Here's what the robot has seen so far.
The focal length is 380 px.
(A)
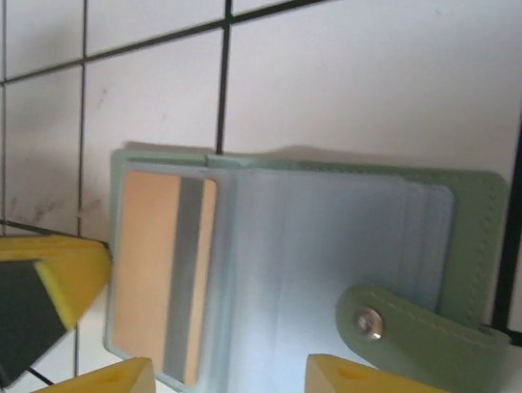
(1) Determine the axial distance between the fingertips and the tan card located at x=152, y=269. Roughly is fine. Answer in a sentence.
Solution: The along-axis distance from the fingertips to the tan card located at x=152, y=269 works out to 8 centimeters.
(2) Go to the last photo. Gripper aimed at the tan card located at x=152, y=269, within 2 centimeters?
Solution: nope
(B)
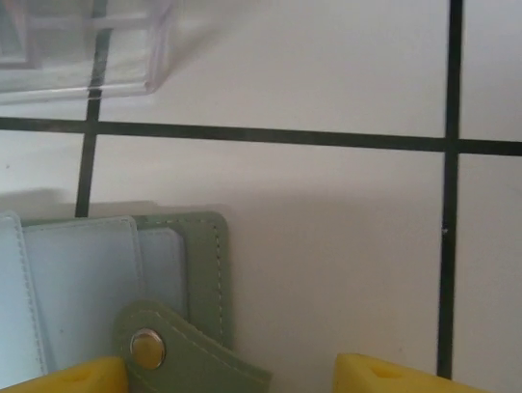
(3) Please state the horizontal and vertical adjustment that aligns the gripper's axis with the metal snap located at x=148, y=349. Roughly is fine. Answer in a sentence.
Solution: Before approaching the metal snap located at x=148, y=349, the arm must first move 2 centimeters left and 0 centimeters up.
